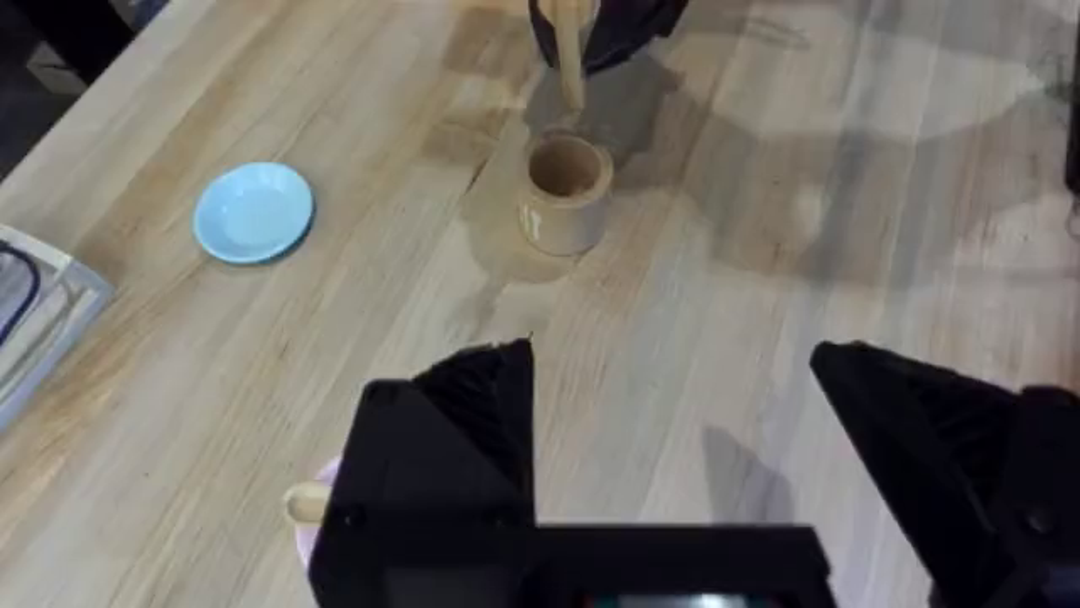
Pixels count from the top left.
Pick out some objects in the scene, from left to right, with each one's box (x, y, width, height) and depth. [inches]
1. light blue plate: [192, 162, 122, 101], 16.6 in
2. wooden spoon: [284, 481, 47, 44], 12.9 in
3. pink plate: [294, 458, 47, 113], 12.8 in
4. wooden cup: [518, 132, 96, 123], 14.0 in

